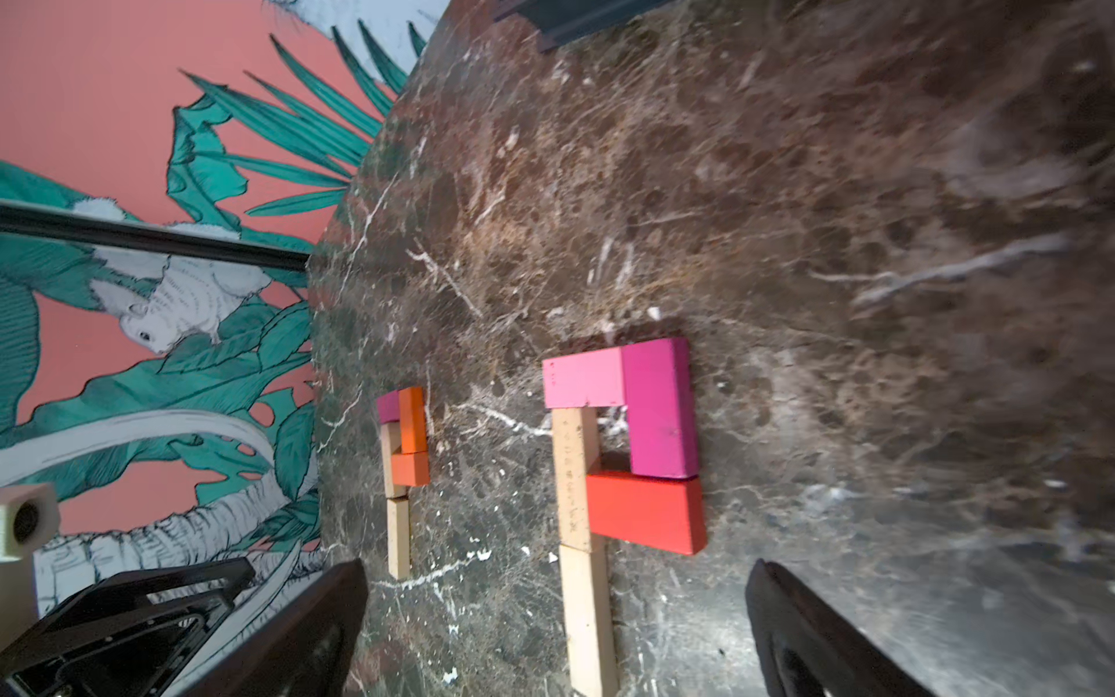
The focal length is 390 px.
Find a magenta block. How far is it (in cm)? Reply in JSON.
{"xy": [389, 402], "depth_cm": 42.9}
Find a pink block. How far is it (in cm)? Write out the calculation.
Location: (656, 361)
Edges: (627, 412), (693, 406)
Size in the image = sqrt((693 - 627)^2 + (412 - 406)^2) = 66 px
Physical size: about 3.2 cm
Distance = focal length * physical size / size in the image = 390 * 3.2 / 66 = 18.9 cm
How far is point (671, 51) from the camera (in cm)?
19.6
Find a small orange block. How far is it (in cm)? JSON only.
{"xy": [408, 463], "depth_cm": 39.3}
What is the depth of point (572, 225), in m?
0.246
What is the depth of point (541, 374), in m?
0.268
